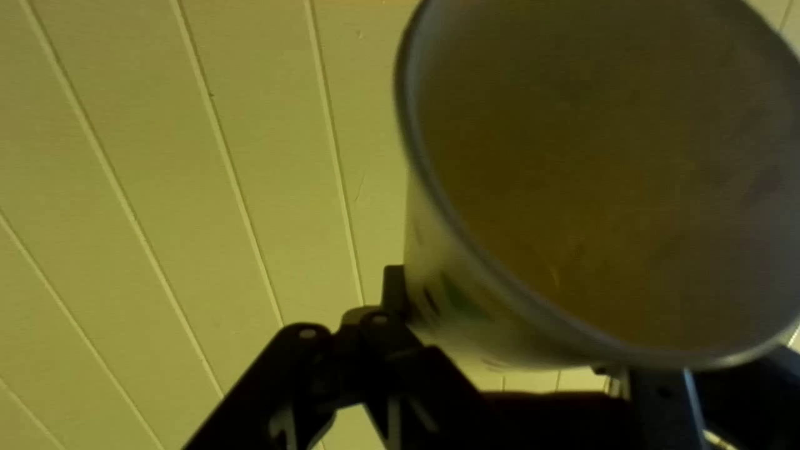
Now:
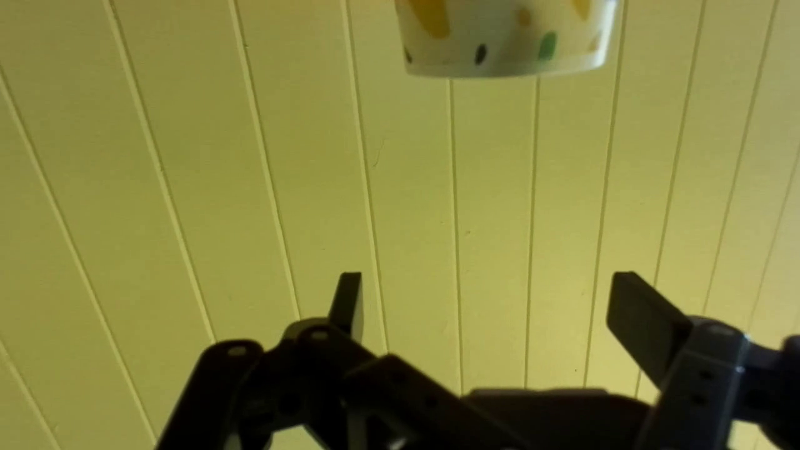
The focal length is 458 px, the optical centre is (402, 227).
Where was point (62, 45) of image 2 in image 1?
[7, 104]
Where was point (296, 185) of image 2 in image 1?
[274, 223]
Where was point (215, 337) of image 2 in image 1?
[205, 358]
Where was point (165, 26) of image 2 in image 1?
[117, 79]
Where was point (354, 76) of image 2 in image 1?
[328, 118]
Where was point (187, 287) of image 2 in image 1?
[172, 319]
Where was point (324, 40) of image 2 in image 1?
[294, 83]
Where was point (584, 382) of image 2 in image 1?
[558, 371]
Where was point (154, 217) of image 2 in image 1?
[131, 261]
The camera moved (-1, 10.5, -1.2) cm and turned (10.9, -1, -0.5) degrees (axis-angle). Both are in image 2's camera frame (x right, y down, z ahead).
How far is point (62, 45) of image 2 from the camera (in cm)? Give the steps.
Match in image 1: (7, 104)
Lens distortion: small
Without the rotation = (7, 104) rotated by (-10.9, 1, 0.5) degrees = (34, 192)
Shift in y = 192 − 45 = 147 px
Pixels from centre = 192 − 227 = -35 px
Depth = (focal length × move down − pixels from centre × move ahead) / shift = (458 × 10.5 − (-35) × (-1.2)) / 147 = (4809 − 42) / 147 = 4767 / 147 = 32.4 cm
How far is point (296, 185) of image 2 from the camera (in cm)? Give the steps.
Match in image 1: (274, 223)
Lens distortion: small
Without the rotation = (274, 223) rotated by (-10.9, 1, 0.5) degrees = (280, 310)
Shift in y = 310 − 185 = 125 px
Pixels from centre = 310 − 227 = 83 px
Depth = (focal length × move down − pixels from centre × move ahead) / shift = (458 × 10.5 − 83 × (-1.2)) / 125 = (4809 − (-99.6)) / 125 = 4908.6 / 125 = 39.3 cm
